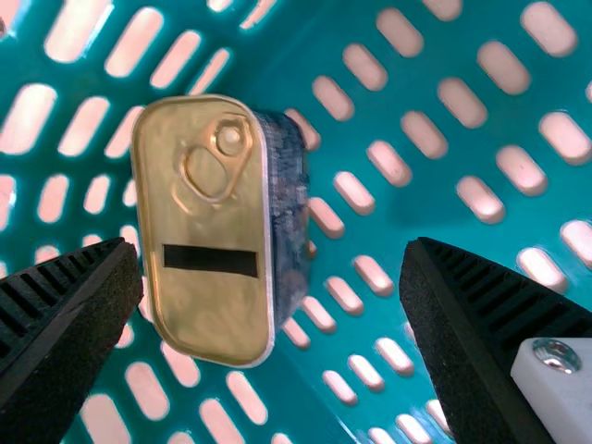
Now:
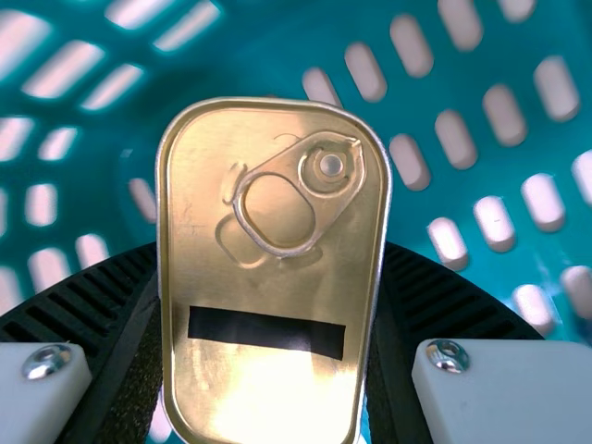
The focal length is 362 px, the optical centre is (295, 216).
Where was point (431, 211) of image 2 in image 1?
[457, 173]
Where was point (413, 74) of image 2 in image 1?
[409, 55]
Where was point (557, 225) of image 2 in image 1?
[588, 156]
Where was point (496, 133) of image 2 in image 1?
[501, 85]
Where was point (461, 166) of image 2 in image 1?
[474, 124]
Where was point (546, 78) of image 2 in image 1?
[536, 21]
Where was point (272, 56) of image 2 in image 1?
[284, 76]
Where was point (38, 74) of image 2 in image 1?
[110, 138]
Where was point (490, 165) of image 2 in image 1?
[503, 116]
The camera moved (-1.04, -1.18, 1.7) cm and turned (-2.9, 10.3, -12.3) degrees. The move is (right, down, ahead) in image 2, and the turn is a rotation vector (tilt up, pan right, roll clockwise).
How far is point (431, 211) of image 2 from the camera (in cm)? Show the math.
In image 1: (457, 173)
Lens distortion: small
With the camera's turn undone = (457, 173) rotated by (2.9, -10.3, 12.3) degrees = (392, 185)
Shift in x = 392 - 431 = -39 px
Pixels from centre = 392 - 295 = 97 px
Depth = (focal length * move right - pixels from centre * move ahead) / shift = (362 * (-1.04) - 97 * 1.7) / (-39) = (-376.48 - 164.9) / (-39) = -541.38 / (-39) = 13.9 cm
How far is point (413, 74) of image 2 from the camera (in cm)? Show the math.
In image 1: (409, 55)
Lens distortion: small
With the camera's turn undone = (409, 55) rotated by (2.9, -10.3, 12.3) degrees = (375, 62)
Shift in x = 375 - 413 = -38 px
Pixels from centre = 375 - 295 = 80 px
Depth = (focal length * move right - pixels from centre * move ahead) / shift = (362 * (-1.04) - 80 * 1.7) / (-38) = (-376.48 - 136) / (-38) = -512.48 / (-38) = 13.5 cm
